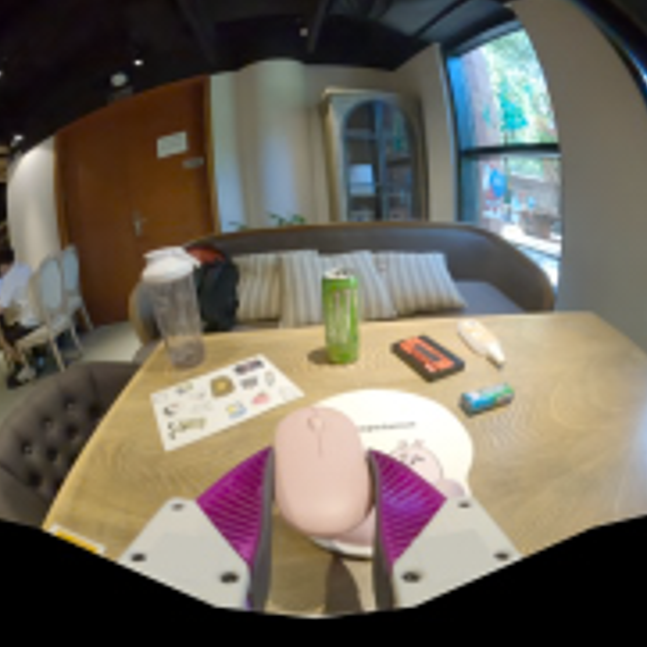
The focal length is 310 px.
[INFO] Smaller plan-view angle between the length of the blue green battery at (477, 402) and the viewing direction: 88 deg
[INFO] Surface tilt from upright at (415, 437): 89 deg
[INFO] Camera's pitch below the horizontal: 25 deg
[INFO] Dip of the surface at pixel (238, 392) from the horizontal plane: 0 deg
